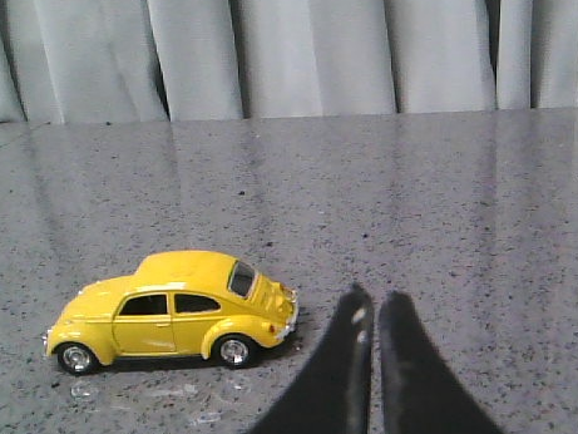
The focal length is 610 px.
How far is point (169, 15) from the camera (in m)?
0.61
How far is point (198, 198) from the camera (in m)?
0.46
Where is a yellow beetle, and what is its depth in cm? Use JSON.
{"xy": [202, 304], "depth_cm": 26.2}
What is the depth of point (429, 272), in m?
0.34
